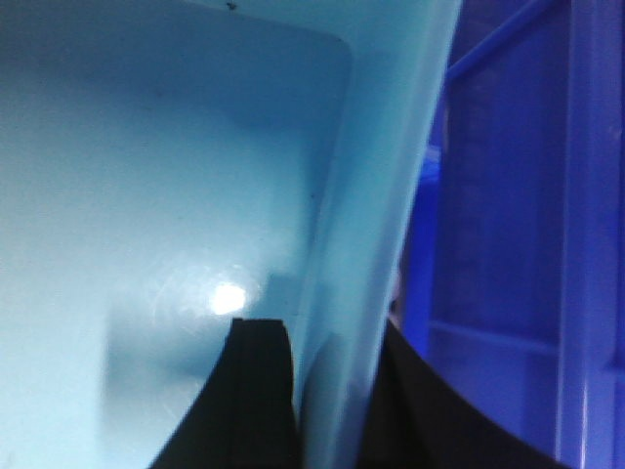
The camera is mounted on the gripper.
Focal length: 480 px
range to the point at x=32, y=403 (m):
0.162
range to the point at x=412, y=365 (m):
0.088
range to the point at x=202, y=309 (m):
0.168
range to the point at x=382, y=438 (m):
0.075
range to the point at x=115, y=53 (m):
0.165
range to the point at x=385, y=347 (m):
0.092
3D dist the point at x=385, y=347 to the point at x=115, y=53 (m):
0.135
